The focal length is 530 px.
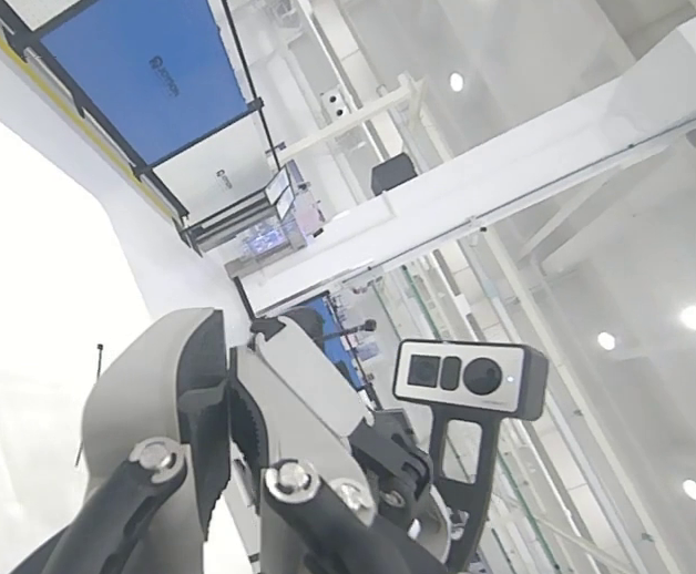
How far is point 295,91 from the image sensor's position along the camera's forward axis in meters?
4.793

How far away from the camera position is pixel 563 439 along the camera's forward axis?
196.13 inches

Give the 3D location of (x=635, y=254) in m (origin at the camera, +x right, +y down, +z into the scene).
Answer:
(1.890, -0.197, 4.027)

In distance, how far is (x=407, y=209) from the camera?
3487 millimetres

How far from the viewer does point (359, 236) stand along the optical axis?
3.578 meters

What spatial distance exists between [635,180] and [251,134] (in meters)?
2.473

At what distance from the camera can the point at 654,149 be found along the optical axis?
3183 millimetres

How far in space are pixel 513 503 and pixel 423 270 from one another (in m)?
2.394

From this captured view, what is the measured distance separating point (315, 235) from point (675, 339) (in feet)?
8.182

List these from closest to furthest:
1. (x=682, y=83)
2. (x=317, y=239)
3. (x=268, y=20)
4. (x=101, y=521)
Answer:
1. (x=101, y=521)
2. (x=682, y=83)
3. (x=317, y=239)
4. (x=268, y=20)

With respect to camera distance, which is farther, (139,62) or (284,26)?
(284,26)

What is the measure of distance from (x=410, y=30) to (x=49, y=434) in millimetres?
5221

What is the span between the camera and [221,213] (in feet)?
13.200

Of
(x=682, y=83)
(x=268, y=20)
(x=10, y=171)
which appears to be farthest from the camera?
(x=268, y=20)

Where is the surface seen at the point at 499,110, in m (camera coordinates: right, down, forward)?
(1.098, -1.325, 4.418)

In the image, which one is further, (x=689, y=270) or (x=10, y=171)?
(x=689, y=270)

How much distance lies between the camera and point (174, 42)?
2484 mm

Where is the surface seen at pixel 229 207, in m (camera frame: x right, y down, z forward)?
(-0.930, -0.632, 4.019)

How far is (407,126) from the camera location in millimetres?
4921

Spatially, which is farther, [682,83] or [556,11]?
[556,11]

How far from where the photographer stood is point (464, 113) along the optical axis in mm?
4739

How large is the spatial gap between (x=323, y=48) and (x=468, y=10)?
1.201 metres

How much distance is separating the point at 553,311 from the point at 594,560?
2.291 metres
